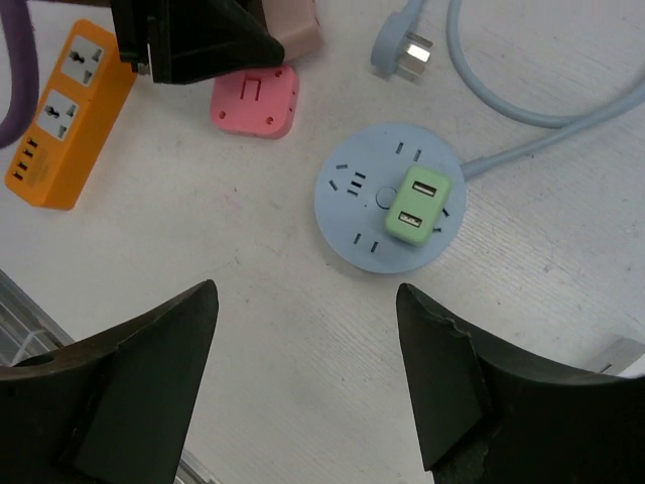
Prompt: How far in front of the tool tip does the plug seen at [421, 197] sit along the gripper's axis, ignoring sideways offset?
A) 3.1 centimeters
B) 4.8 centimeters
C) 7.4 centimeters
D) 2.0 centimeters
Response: C)

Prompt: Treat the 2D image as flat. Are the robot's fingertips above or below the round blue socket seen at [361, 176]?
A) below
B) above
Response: A)

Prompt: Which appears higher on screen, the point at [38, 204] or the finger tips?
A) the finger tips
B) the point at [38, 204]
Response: B)

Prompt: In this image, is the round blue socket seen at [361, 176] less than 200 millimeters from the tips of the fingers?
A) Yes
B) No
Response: A)

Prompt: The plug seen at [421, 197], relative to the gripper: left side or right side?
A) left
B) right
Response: B)

